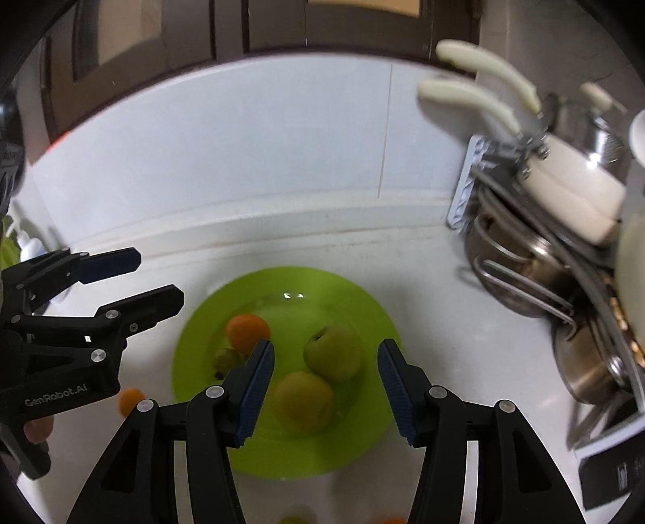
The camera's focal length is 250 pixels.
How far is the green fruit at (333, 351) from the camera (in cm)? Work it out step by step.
Real size ≈ 4.7 cm
Endpoints: (310, 338), (360, 366)
Size in the image = √((360 - 310)² + (366 - 338)²) = 57 px
Distance = focal length · real size / size in the image = 250 · 4.7 / 57 = 20.6 cm
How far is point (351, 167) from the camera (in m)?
0.31
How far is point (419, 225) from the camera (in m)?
0.38
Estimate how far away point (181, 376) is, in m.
0.20
